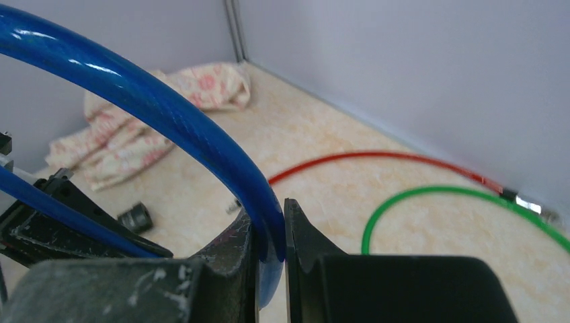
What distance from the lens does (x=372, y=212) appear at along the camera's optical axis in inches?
20.06

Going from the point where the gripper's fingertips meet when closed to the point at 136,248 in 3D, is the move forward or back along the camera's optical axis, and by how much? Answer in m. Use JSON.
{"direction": "forward", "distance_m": 0.119}

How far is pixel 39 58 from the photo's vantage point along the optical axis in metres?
0.069

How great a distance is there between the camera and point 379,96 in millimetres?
625

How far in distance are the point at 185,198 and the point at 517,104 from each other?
23.04 inches

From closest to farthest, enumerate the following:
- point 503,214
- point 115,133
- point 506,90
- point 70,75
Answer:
1. point 70,75
2. point 506,90
3. point 503,214
4. point 115,133

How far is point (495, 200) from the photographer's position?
501mm

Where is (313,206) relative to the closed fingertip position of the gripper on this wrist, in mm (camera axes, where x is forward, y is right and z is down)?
(380, 55, 57)

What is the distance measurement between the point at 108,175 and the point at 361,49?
1.879 feet

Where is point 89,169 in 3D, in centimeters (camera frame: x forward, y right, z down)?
(60.8, -41.2, 1.3)

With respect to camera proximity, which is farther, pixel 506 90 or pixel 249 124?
pixel 249 124

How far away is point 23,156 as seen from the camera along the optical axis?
0.657 meters

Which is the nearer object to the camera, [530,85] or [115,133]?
[530,85]

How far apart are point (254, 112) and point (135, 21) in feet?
1.140

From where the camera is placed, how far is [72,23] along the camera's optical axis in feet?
1.963

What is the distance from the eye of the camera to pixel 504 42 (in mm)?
408

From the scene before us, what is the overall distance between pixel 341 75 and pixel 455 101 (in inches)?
10.02

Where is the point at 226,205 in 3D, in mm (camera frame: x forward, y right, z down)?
(546, -109, 79)

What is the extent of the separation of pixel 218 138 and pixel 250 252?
34 millimetres

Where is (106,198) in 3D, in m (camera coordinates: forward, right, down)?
(0.580, -0.360, 0.071)

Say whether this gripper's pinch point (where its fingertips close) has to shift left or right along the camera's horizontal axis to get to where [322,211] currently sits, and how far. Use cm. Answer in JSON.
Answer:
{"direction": "right", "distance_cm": 7.0}

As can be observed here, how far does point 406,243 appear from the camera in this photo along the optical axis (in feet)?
1.533

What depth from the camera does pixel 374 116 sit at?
2.168 ft

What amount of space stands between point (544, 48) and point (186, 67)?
2.545 ft

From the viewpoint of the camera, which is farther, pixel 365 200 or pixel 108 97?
pixel 365 200

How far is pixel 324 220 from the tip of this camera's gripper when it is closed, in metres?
0.374

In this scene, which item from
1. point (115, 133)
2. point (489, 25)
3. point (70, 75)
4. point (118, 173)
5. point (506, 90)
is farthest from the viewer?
point (115, 133)
